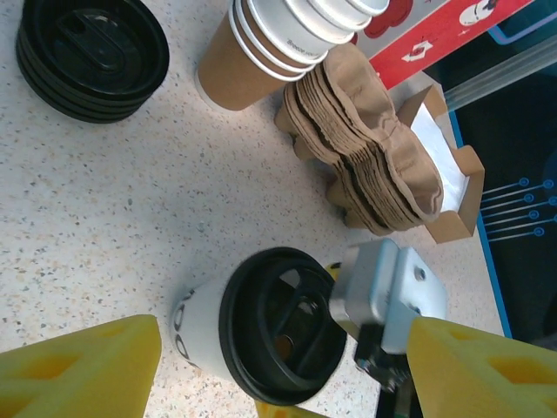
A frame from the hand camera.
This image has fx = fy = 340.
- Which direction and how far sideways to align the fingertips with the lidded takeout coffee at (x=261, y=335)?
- Left 1.1 centimetres
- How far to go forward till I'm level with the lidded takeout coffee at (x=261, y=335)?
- 5.2 centimetres
